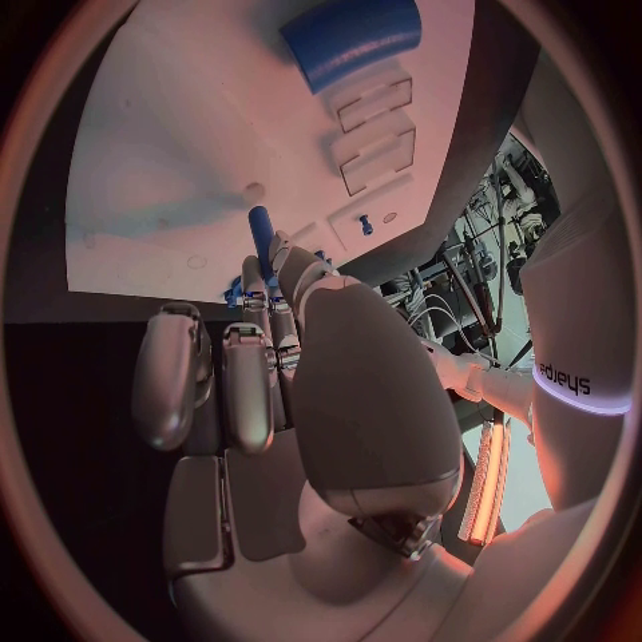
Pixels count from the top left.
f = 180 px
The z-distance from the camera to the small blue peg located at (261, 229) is 126 millimetres.
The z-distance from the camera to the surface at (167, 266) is 161 millimetres.
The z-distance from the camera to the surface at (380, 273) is 536 millimetres.
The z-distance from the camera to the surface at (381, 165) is 128 millimetres.
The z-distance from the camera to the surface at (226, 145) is 88 millimetres.
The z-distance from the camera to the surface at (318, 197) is 170 millimetres.
